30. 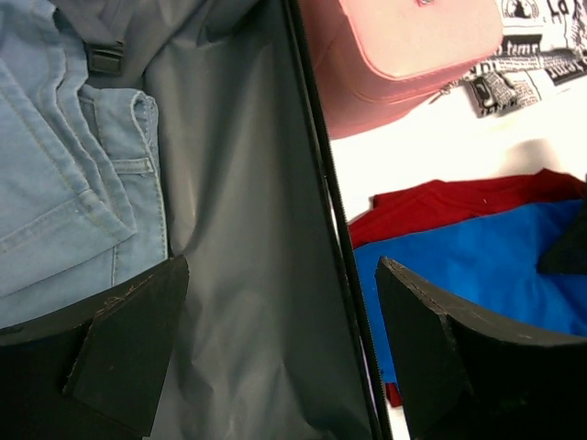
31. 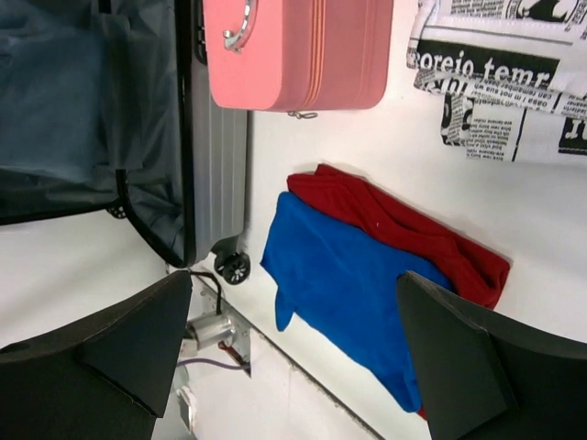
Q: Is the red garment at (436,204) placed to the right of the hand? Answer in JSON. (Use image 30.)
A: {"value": true}
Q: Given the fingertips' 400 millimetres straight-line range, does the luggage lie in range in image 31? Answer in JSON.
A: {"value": true}
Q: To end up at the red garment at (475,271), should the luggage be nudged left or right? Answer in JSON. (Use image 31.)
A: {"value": "right"}
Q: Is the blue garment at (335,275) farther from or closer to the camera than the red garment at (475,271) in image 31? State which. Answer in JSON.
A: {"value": "farther"}
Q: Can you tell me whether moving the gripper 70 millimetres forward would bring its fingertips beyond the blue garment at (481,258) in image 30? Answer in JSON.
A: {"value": false}
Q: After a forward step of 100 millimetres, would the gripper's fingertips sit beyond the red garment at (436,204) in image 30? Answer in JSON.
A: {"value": false}
